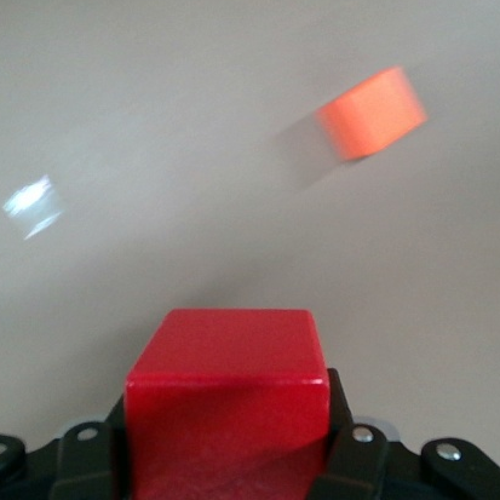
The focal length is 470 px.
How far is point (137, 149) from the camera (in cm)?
35.1
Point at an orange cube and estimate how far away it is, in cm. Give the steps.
Location: (377, 111)
Opposite edges: (355, 86), (390, 143)
Span in pixels = sqrt((390 - 355)^2 + (143 - 86)^2) = 67 px
True span ≈ 5.1 cm
Depth = focal length * true span / span in pixels = 470 * 5.1 / 67 = 35.8 cm
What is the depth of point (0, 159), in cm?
32.5
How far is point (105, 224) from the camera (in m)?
0.34
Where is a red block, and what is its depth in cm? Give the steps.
Location: (229, 385)
Opposite edges: (125, 404), (328, 404)
Span in pixels = 328 - 125 = 203 px
True span ≈ 4.9 cm
Depth = focal length * true span / span in pixels = 470 * 4.9 / 203 = 11.3 cm
